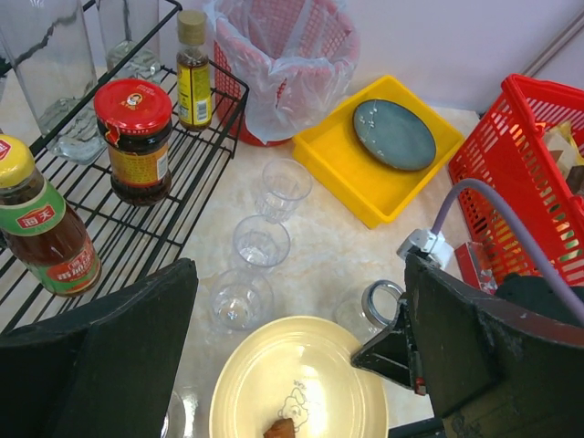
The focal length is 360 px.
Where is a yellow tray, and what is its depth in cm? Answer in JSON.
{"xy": [376, 191], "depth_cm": 74.3}
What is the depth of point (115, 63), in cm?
44.3
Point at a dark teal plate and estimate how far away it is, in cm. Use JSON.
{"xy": [390, 131], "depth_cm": 84.0}
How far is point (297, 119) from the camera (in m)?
0.549
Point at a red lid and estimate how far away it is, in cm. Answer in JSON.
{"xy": [132, 107], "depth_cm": 31.9}
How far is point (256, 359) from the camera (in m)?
0.392
